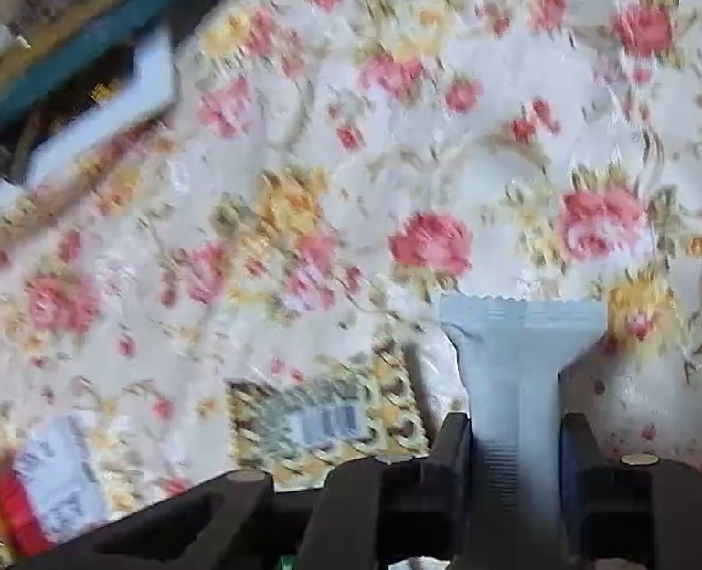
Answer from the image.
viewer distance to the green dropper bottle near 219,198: Can't see any green dropper bottle
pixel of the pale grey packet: 517,369
